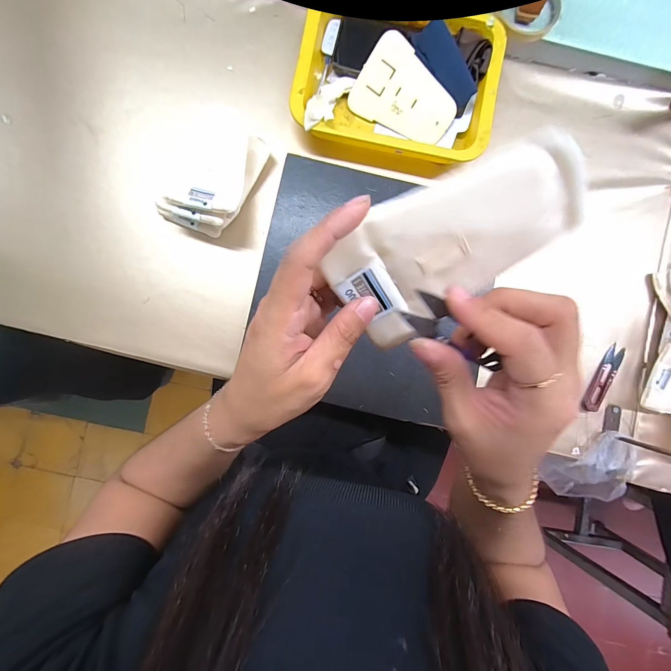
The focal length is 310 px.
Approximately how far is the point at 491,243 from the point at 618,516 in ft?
4.410

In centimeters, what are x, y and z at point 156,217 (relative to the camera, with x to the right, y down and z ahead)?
(-24.0, -15.9, 42.1)

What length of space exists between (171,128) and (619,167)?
0.628 metres

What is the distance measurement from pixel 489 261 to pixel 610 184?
0.449m

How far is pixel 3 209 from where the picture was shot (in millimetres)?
416

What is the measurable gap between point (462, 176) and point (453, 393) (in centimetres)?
11.0

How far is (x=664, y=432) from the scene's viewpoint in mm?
424

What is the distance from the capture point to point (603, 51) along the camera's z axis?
423 mm

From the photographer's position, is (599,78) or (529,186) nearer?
(529,186)

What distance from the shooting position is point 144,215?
0.422 m

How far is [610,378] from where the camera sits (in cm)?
43.2

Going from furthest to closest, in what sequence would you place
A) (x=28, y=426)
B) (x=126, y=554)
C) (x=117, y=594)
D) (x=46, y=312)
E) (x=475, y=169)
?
(x=28, y=426)
(x=46, y=312)
(x=126, y=554)
(x=117, y=594)
(x=475, y=169)

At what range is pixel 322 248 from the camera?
0.487 ft

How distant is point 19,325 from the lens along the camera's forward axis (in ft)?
1.390

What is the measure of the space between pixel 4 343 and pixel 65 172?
257mm

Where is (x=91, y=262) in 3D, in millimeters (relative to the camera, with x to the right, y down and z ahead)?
(-329, -99, 423)

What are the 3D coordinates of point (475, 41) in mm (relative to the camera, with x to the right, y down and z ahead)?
(177, -370, 396)

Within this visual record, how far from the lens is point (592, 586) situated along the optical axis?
1210 millimetres

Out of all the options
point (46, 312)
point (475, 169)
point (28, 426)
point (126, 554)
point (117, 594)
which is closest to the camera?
point (475, 169)

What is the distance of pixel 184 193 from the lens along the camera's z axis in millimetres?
367

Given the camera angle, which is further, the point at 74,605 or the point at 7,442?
the point at 7,442

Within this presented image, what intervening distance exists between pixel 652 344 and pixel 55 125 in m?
0.876

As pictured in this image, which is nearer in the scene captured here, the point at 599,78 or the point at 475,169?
the point at 475,169
